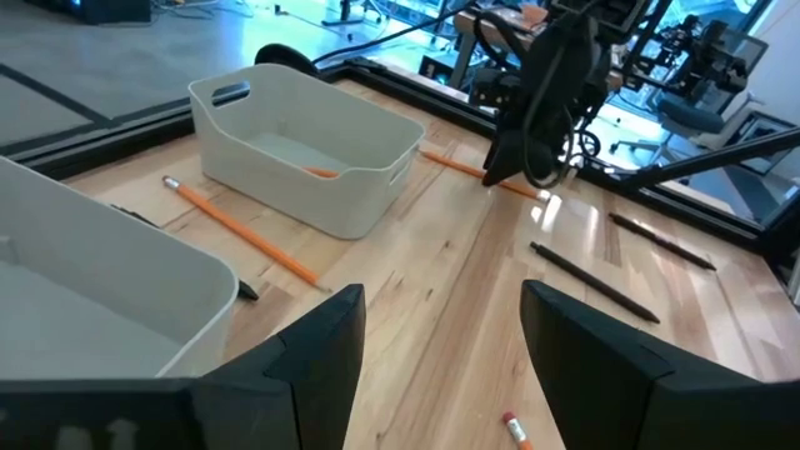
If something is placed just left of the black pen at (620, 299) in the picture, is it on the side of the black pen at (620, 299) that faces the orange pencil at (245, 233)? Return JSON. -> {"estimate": "yes"}
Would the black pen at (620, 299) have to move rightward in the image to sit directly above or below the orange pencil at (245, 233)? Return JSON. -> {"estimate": "no"}
